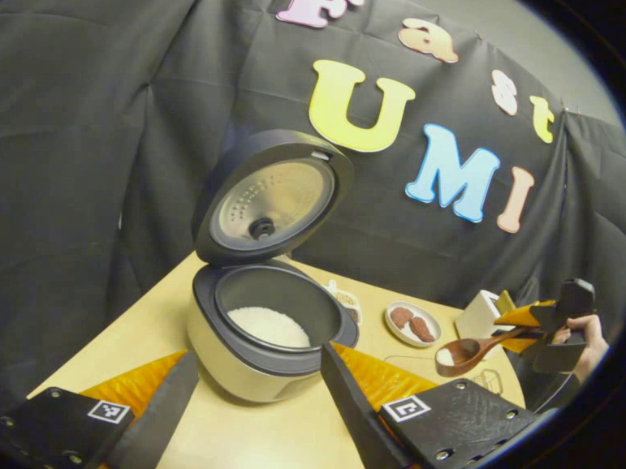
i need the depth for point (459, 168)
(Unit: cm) 90.2 centimetres
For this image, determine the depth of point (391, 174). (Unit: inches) 35.9 inches
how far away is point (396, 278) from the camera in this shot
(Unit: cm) 106.4 centimetres
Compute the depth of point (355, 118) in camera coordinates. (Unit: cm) 83.7 centimetres
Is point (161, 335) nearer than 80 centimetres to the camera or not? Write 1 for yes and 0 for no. 1
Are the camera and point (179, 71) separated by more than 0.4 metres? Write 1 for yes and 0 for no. 1
